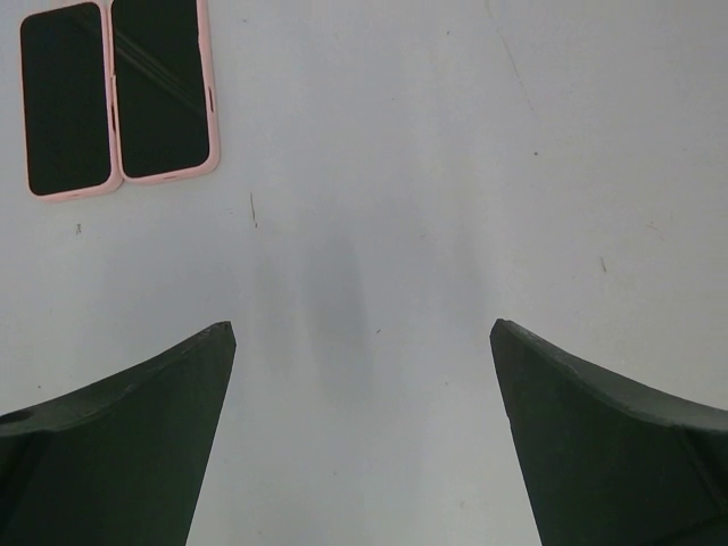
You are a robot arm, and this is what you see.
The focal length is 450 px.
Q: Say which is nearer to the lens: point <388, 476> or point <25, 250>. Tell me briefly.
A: Looks like point <388, 476>.
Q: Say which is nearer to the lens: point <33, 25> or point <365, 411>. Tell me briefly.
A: Looks like point <365, 411>.
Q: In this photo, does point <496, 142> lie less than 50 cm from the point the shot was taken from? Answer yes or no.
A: yes
